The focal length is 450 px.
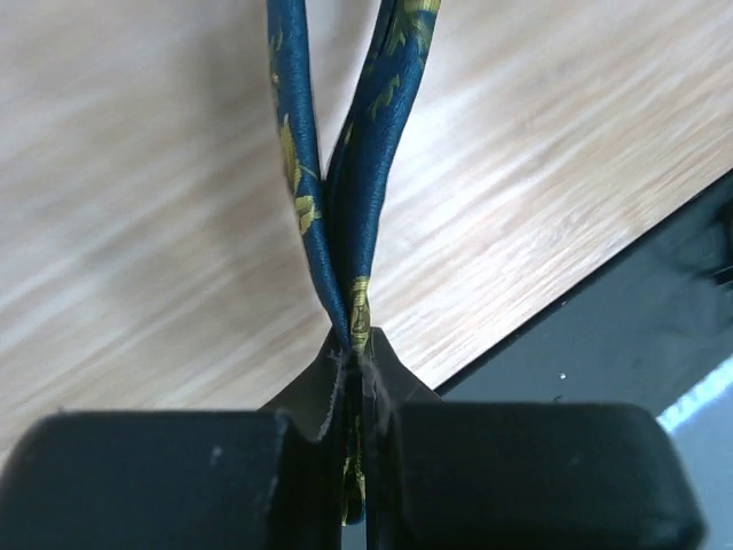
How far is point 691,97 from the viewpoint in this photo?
20.1 centimetres

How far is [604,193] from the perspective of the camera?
20.1 cm

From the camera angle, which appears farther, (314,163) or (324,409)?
(314,163)

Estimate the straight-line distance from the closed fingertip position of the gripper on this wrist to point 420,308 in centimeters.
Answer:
4.8

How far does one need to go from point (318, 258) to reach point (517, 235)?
4.26 inches

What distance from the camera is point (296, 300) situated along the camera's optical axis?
0.560ft

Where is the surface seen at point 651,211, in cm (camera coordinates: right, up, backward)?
(13.6, 3.2, -21.4)

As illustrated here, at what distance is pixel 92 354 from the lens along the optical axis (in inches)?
6.02

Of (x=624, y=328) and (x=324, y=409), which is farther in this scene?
(x=624, y=328)

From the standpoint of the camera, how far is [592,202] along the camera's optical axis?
20.1cm

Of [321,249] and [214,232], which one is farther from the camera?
[214,232]

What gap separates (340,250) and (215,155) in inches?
2.26

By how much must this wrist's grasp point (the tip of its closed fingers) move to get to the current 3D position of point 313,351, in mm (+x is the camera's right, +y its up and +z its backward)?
(-18, -11, -30)

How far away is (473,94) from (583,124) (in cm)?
5.5

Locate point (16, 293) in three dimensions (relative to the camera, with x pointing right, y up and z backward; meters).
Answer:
(-0.111, -0.005, -0.140)

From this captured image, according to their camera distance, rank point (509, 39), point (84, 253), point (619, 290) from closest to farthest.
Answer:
point (84, 253) → point (509, 39) → point (619, 290)

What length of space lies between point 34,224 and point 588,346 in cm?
23.7

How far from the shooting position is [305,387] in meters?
0.091

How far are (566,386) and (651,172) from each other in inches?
4.38

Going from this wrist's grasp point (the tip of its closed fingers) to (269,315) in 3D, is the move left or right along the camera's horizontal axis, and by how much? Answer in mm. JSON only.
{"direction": "left", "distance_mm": 33}

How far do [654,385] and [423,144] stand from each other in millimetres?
197

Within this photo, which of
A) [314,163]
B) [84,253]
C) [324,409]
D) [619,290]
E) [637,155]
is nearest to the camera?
[324,409]

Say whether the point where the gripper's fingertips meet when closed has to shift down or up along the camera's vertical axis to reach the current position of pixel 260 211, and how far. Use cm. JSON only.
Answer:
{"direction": "up", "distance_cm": 4.1}

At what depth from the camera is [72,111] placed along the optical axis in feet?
0.428

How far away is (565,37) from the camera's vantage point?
0.172 metres

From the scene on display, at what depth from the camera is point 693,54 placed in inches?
7.62

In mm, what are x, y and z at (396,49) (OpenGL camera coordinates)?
(8, 60, -117)
